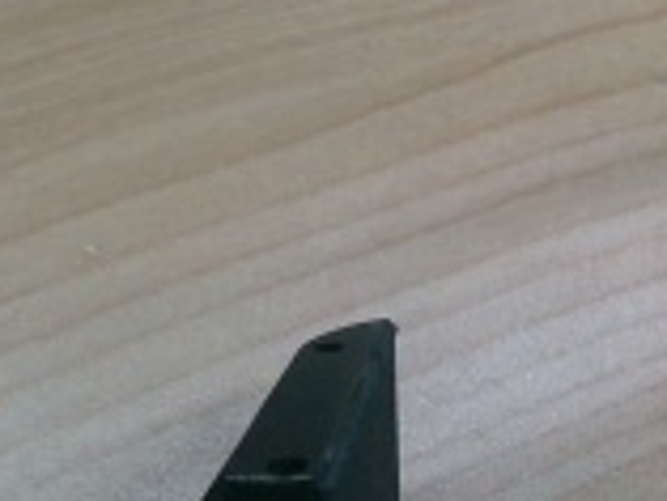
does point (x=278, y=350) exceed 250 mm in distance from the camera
no

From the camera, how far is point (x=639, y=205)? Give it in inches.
5.9 in

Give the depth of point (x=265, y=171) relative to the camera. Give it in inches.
5.8 in

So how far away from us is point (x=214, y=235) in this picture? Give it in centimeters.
13.9 cm

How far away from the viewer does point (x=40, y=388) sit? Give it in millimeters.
122 mm

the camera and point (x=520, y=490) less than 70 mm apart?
no

